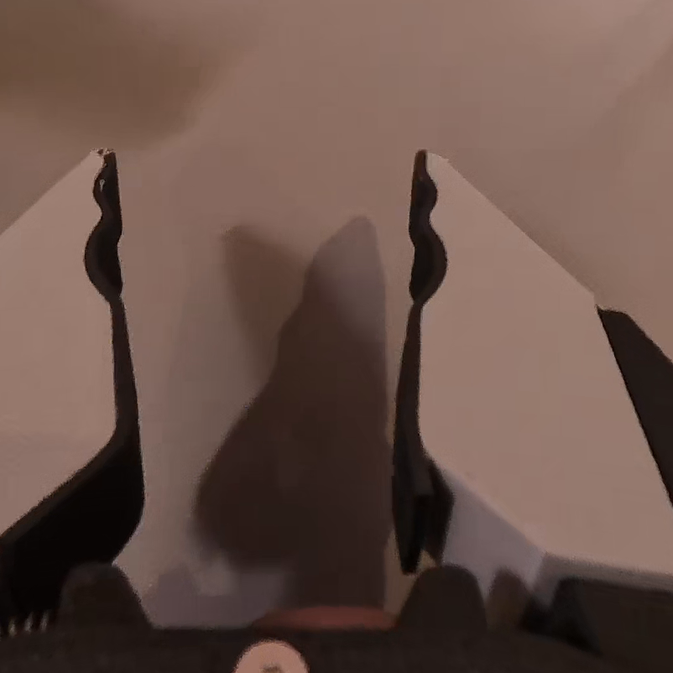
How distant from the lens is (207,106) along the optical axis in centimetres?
18.7

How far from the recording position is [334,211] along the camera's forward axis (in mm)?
180

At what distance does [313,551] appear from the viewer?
15.7cm

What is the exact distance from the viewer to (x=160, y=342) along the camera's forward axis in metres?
0.168

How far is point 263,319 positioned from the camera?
0.171 metres
